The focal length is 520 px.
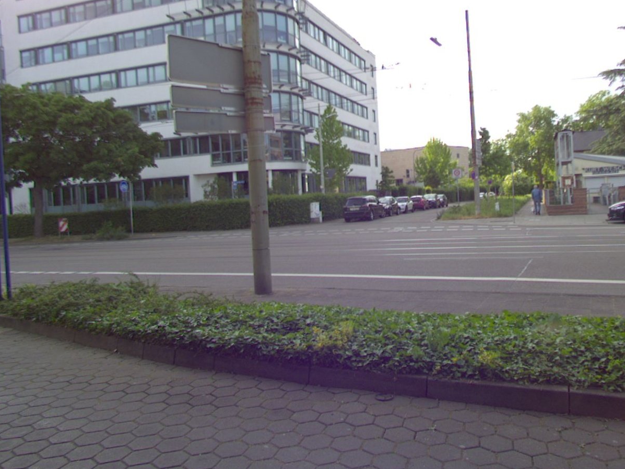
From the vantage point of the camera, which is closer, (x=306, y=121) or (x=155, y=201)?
(x=155, y=201)

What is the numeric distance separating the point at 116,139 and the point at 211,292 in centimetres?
2962

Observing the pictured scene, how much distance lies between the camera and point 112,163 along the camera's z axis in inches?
1263

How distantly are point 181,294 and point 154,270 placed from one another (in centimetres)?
531

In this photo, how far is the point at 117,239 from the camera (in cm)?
3184

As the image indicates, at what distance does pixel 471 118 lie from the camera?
1154 inches

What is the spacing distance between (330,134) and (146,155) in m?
14.7

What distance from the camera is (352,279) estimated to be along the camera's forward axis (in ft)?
37.1

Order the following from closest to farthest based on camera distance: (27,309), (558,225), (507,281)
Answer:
(27,309)
(507,281)
(558,225)

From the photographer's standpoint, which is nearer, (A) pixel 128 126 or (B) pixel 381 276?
(B) pixel 381 276

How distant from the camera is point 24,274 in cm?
1727

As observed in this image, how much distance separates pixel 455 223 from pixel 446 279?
18185mm

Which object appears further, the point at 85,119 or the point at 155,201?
the point at 155,201

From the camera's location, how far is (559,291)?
8704 mm

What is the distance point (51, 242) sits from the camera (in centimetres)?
3374

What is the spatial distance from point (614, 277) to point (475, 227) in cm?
1525

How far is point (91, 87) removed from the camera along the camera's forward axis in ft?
155

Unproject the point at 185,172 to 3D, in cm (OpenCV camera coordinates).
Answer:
(-1033, -499, 4389)

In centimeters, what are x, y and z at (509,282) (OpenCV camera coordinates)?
(376, 90, 967)

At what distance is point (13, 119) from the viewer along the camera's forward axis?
3080cm

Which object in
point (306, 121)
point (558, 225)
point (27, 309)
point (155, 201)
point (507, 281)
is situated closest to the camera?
point (27, 309)

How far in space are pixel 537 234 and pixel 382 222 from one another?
14.9 meters

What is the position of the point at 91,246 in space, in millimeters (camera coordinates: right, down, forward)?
(-11370, 562, 28537)
